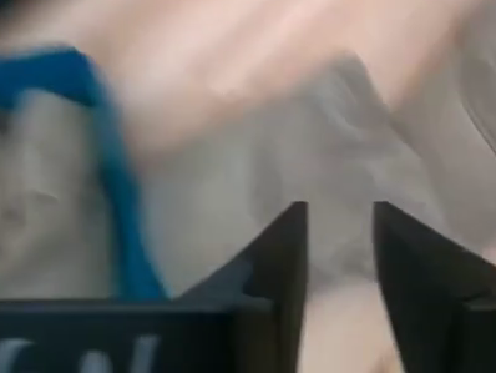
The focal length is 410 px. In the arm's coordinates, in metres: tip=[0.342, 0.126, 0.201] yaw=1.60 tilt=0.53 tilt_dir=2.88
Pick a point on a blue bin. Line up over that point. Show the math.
Blue bin: at (57, 71)
Spot straight below the gripper: (276, 220)
Gap right in the image ≈ -0.142 m
Gap up in the image ≈ 0.092 m
Image right, in the arm's axes = (cos(yaw), sin(yaw)) = (cos(1.60), sin(1.60)) = (-0.029, 1.000)
Image up, in the arm's axes = (-sin(yaw), cos(yaw)) = (-1.000, -0.029)
Move = gap right × image right + gap up × image up = -0.142 × (-0.029, 1.000) + 0.092 × (-1.000, -0.029) = (-0.088, -0.145) m
New position = tip + move = (0.342, 0.126) + (-0.088, -0.145) = (0.254, -0.019) m
Length of the move = √((-0.088)² + (-0.145)²) = 0.170 m
Lined up to begin with (within 0.02 m)? 0.170 ≥ 0.02, so no
